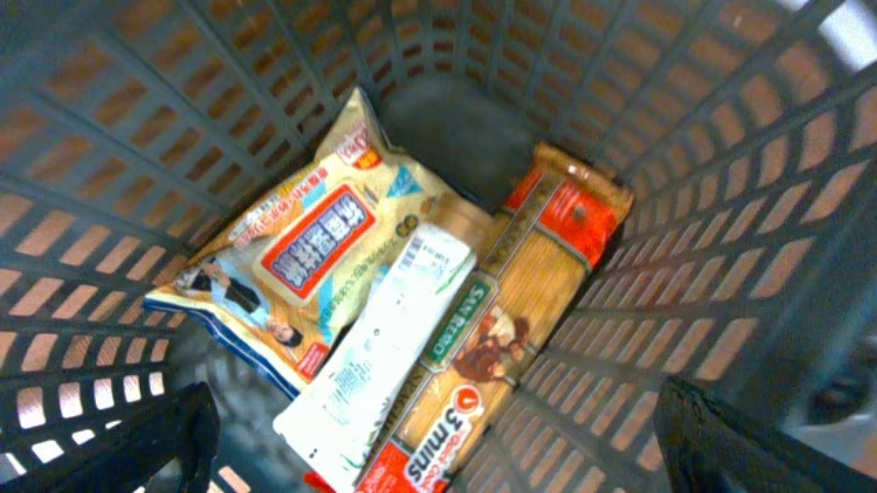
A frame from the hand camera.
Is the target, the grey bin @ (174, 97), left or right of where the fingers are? Easy: left.
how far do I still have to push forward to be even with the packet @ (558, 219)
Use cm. 23.9cm forward.
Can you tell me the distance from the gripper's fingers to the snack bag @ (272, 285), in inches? roughly 9.4in
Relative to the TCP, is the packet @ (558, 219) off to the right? yes
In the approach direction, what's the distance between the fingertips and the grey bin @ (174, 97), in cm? 15.6cm in the pointing direction.
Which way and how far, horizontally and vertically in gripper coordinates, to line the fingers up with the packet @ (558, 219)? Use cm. Go 8.9cm right and 5.6cm down.
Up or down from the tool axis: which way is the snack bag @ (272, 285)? Shift down.
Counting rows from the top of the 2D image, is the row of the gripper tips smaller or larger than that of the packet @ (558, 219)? The row number is larger for the gripper tips.
